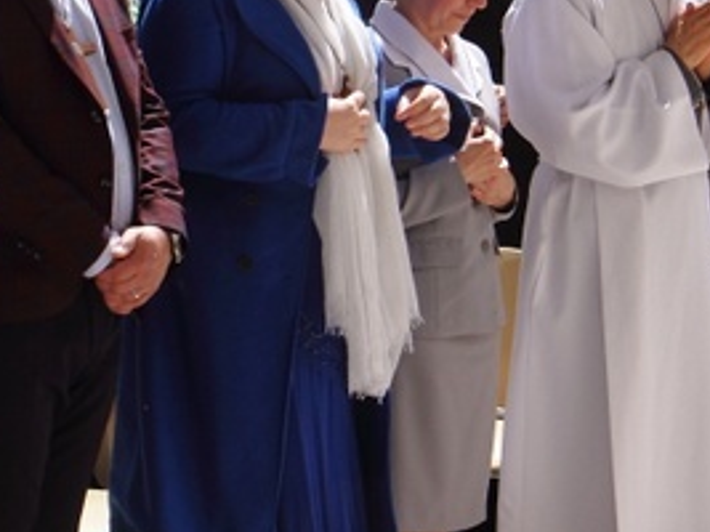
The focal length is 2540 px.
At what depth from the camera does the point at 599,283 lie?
6300mm

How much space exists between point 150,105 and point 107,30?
0.69 ft

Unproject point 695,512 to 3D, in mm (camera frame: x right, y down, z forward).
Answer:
(855, 618, 6409)

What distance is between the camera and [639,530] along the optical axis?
6.26m

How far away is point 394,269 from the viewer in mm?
5557

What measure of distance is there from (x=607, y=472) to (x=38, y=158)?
6.90 feet

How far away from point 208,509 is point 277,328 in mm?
406

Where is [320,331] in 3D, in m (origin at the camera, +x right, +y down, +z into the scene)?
(-0.07, 0.14, 5.50)

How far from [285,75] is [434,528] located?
1.12m

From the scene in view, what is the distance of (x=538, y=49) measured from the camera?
6292 millimetres

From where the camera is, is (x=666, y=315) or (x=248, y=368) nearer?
(x=248, y=368)

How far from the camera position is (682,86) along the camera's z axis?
6.20m

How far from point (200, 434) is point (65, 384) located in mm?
620

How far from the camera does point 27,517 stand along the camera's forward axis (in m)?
4.78

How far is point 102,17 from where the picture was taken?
16.5 ft

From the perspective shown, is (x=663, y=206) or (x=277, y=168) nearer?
(x=277, y=168)

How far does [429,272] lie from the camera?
5.89 metres

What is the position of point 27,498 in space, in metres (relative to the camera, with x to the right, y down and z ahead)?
(-0.61, 0.43, 4.76)

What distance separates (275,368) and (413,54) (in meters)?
0.99

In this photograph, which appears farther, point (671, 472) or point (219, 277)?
point (671, 472)

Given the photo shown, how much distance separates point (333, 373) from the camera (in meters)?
5.54
